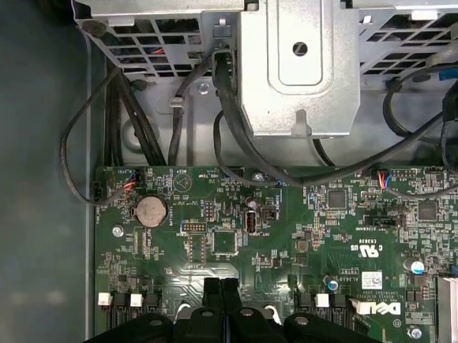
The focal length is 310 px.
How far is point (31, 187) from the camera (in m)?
0.147
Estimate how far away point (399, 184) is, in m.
0.204
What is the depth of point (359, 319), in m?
0.187
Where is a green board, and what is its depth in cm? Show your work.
Location: (344, 232)
Edge pixels: (95, 243), (450, 266)
Size in the image = √((450 - 95)² + (266 - 243)²) = 356 px
Physical size ≈ 23.5 cm
Depth = focal length × physical size / size in the image = 310 × 23.5 / 356 = 20.5 cm
